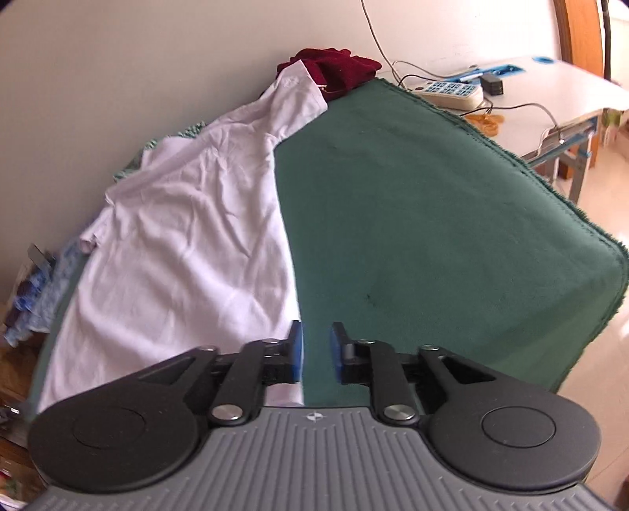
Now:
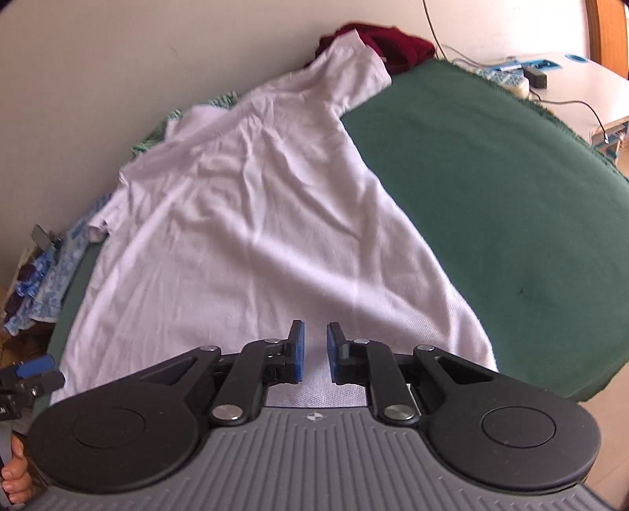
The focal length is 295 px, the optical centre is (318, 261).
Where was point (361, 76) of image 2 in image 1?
[299, 105]
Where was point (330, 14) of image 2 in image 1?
[287, 43]
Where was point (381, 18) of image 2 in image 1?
[338, 41]
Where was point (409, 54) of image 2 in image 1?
[348, 78]
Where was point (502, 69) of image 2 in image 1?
[461, 79]
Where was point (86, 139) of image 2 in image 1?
[77, 164]
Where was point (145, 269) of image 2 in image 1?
[116, 280]
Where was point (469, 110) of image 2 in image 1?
[395, 127]
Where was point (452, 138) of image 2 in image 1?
[368, 156]
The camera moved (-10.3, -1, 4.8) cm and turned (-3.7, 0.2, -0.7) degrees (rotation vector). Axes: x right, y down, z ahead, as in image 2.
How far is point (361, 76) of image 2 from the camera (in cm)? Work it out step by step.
Match in image 1: (299, 105)
Lens distortion: too large to triangulate
Estimated depth ≈ 40.1 cm
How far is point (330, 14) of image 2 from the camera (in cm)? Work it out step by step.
Match in image 1: (287, 43)
Lens distortion: too large to triangulate
Estimated depth ≈ 52.0 cm
